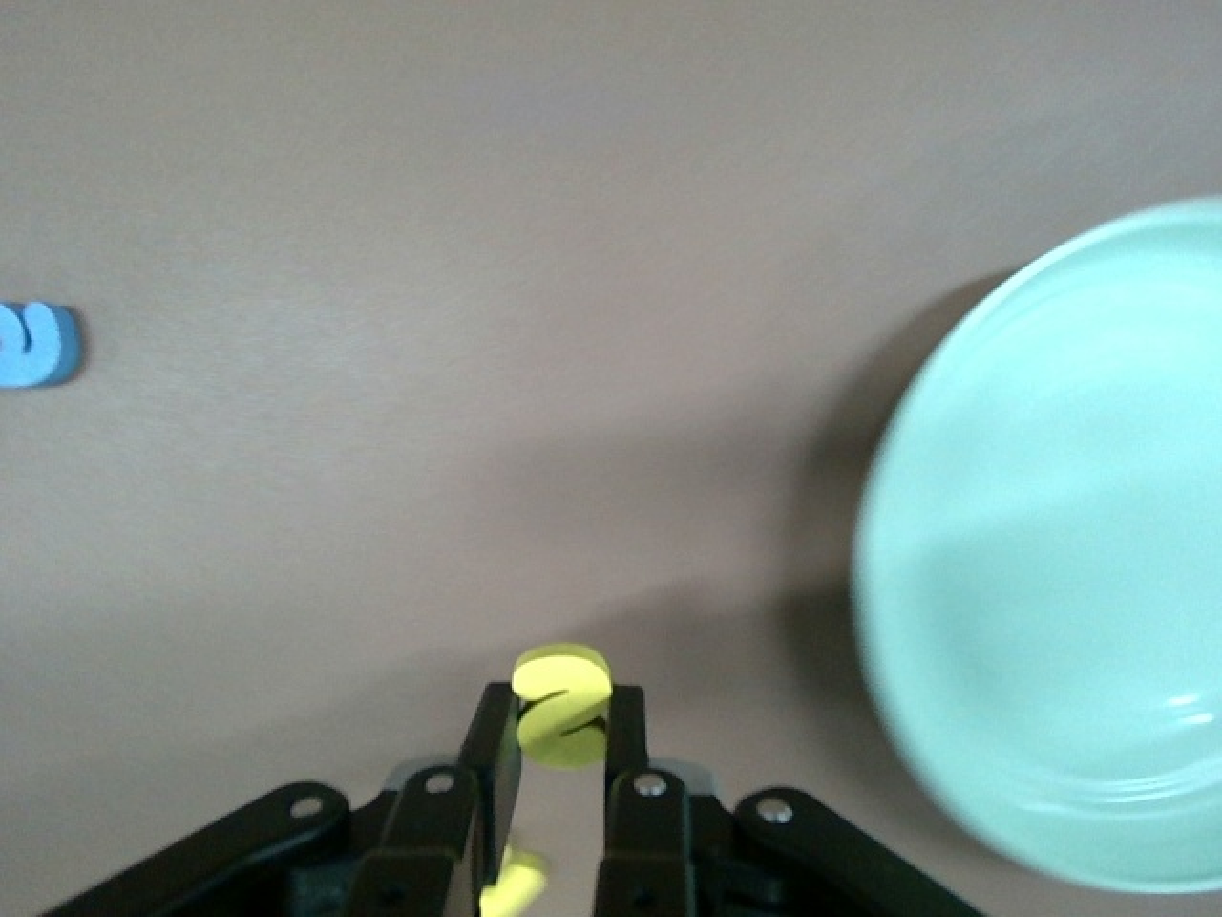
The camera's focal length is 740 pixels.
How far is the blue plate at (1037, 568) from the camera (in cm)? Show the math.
Actual size ≈ 17.5 cm
Edges: (1037, 260), (1037, 868)
Apparent size = 868 − 260 = 608 px
Distance from the camera = focal length × actual size / apparent size = 740 × 17.5 / 608 = 21.3 cm
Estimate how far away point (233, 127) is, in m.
0.207
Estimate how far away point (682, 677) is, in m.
0.229
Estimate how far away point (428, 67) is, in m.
0.209
